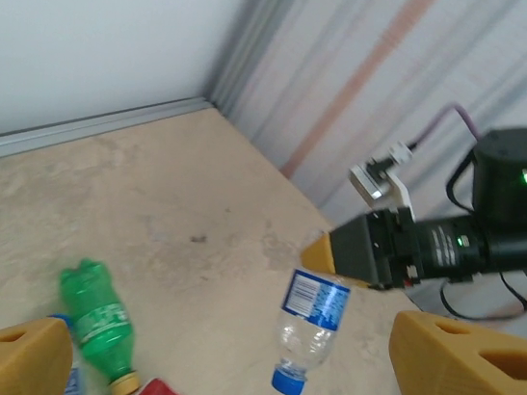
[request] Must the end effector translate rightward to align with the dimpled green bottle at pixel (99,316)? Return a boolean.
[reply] false
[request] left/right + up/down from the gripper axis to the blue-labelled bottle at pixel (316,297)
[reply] To line the gripper up with the blue-labelled bottle at pixel (316,297) in its own frame, it should move 8.3 centimeters to the right and 16.6 centimeters down.
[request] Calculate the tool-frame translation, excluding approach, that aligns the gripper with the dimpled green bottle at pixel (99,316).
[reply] It's 13.9 centimeters to the left and 23.0 centimeters down.
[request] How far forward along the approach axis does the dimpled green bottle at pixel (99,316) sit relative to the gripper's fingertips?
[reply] 23.9 centimeters ahead.
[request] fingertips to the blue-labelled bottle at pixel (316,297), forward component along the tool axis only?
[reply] It's 20.0 centimeters.
